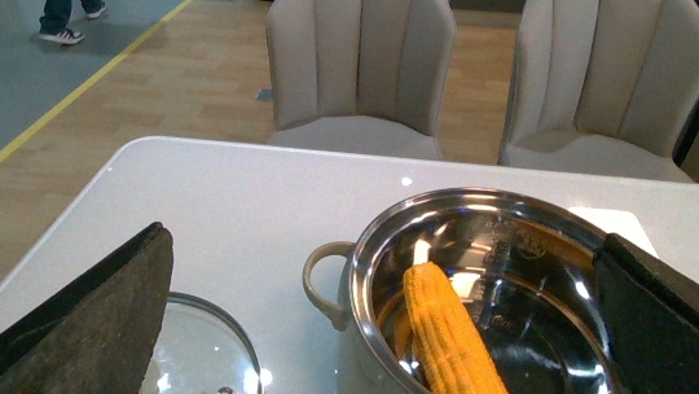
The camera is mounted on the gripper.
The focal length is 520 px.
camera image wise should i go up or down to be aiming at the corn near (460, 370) Go down to aim at the corn near (460, 370).
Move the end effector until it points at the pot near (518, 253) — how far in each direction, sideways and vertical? Roughly 16 centimeters right and 25 centimeters down.
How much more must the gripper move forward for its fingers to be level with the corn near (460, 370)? About 16 centimeters along the axis.
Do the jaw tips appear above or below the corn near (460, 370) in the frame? In the frame, the jaw tips are above the corn near (460, 370).
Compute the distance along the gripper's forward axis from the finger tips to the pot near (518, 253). 27 centimeters.
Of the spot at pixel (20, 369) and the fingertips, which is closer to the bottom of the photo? The spot at pixel (20, 369) is closer to the bottom edge than the fingertips.
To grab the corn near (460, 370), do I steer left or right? Right, as far as I can tell.
